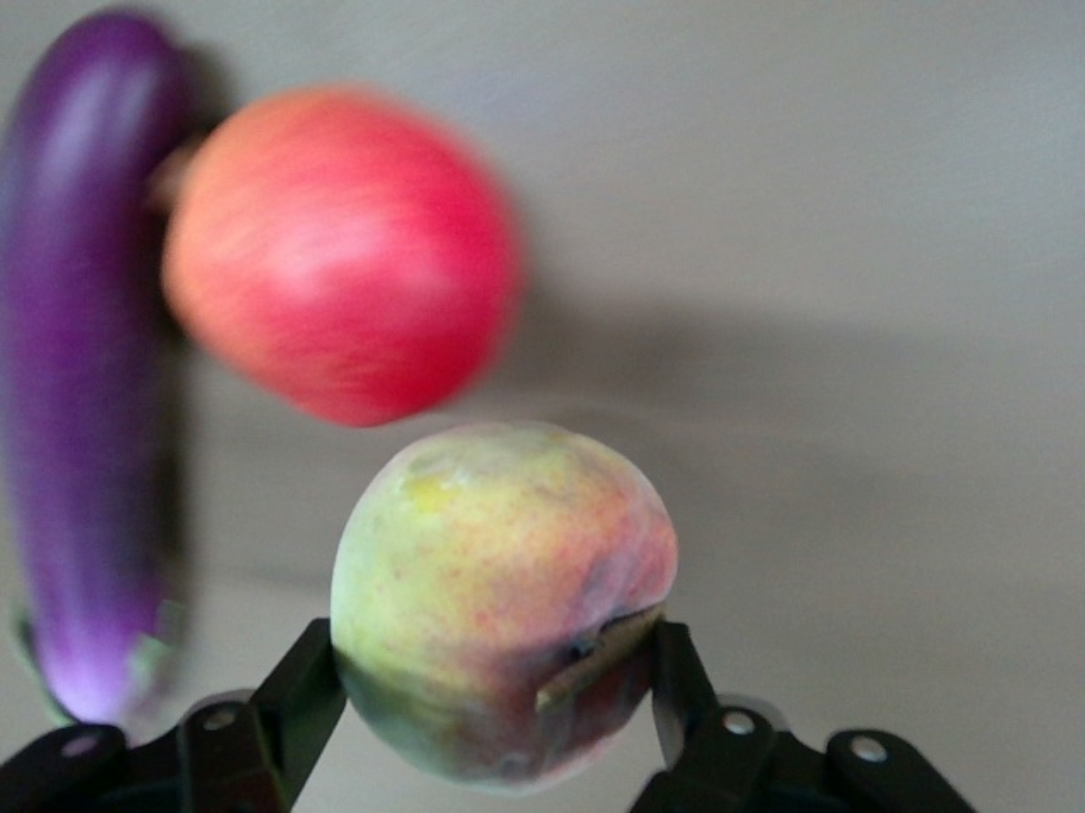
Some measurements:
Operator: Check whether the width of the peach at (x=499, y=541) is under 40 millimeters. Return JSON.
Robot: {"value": false}
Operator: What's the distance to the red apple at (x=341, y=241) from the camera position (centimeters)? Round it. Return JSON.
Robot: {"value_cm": 14}
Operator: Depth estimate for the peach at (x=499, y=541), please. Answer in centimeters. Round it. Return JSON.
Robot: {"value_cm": 12}
